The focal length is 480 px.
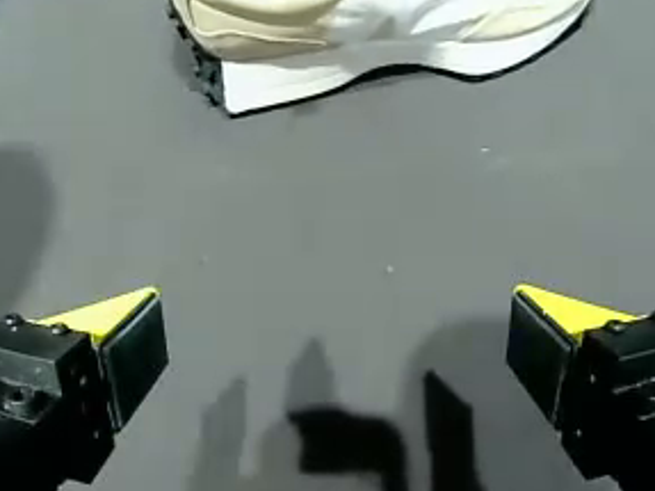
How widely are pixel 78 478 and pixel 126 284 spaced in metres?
0.20

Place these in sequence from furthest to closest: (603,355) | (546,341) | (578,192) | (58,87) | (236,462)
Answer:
(58,87)
(578,192)
(236,462)
(546,341)
(603,355)

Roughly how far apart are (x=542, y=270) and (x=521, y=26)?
14.5 centimetres

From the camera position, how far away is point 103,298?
259 mm

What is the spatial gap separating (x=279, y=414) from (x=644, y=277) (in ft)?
0.66

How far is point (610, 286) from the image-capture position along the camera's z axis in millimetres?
227

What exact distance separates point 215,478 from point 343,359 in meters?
0.09

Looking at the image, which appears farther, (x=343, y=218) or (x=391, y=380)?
(x=343, y=218)

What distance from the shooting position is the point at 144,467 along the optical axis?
22.4cm

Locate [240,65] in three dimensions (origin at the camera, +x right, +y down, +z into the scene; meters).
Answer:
(-0.051, -0.102, 0.262)

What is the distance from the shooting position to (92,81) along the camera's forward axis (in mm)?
318

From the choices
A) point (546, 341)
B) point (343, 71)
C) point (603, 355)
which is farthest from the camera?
point (343, 71)

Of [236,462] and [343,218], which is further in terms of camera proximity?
[343,218]

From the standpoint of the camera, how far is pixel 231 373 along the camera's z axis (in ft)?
0.78

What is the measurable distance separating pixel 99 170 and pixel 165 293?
0.328 feet

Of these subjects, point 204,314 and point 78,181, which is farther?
point 78,181

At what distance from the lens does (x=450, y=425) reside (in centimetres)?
21.8

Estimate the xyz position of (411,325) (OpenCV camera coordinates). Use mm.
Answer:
(41, 41, 237)

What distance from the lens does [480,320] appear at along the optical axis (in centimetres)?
23.3

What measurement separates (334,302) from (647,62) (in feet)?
0.87

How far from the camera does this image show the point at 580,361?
87mm

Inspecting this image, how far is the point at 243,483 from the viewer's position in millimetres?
219

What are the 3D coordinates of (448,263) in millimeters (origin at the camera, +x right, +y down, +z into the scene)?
(62, 11, 245)
